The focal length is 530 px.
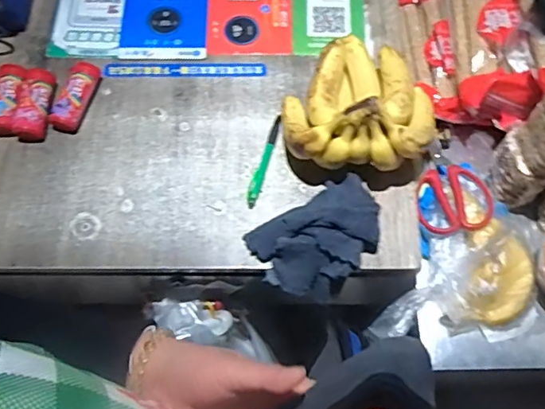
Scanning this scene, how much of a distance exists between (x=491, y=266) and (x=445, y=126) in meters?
0.220

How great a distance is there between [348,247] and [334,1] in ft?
1.331

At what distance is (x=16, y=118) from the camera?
2.264 ft

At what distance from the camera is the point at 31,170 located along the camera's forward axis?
0.690 m

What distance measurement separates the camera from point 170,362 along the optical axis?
1.377ft

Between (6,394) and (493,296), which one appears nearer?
(6,394)

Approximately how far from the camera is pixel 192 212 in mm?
665

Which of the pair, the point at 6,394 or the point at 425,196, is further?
the point at 425,196

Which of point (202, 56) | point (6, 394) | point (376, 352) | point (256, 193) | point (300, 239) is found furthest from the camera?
point (202, 56)

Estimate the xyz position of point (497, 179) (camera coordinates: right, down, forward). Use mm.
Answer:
(310, -35, 708)

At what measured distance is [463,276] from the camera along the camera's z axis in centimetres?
63.4

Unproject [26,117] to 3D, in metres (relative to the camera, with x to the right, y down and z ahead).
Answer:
(-0.308, -0.110, 0.693)

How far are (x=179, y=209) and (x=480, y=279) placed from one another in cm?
37.7

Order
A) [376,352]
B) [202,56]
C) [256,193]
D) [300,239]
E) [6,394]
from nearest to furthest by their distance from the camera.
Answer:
1. [6,394]
2. [376,352]
3. [300,239]
4. [256,193]
5. [202,56]

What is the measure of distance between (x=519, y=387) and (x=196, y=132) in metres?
1.138

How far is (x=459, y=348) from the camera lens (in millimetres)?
642

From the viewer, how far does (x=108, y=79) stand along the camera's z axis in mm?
745

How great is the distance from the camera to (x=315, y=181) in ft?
2.223

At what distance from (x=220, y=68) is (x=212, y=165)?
0.152 meters

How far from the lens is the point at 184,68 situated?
0.752m

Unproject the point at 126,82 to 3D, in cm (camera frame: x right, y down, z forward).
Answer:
(-20.0, -16.8, 74.9)

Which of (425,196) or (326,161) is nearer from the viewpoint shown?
(326,161)

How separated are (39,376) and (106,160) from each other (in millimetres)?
437
